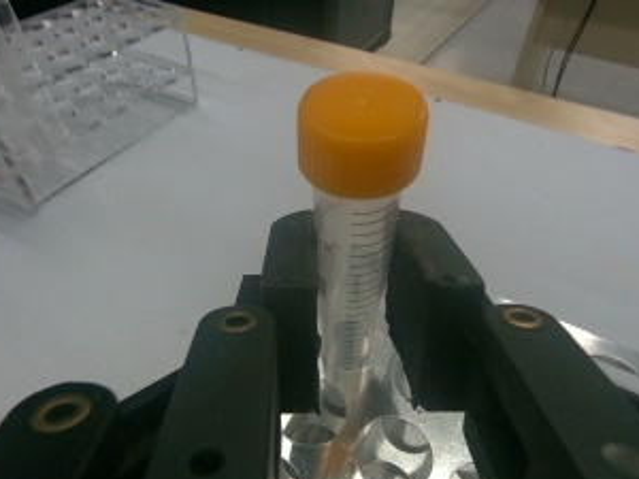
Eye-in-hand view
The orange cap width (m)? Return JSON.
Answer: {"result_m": 0.018}
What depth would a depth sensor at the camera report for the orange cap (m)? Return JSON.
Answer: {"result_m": 0.065}
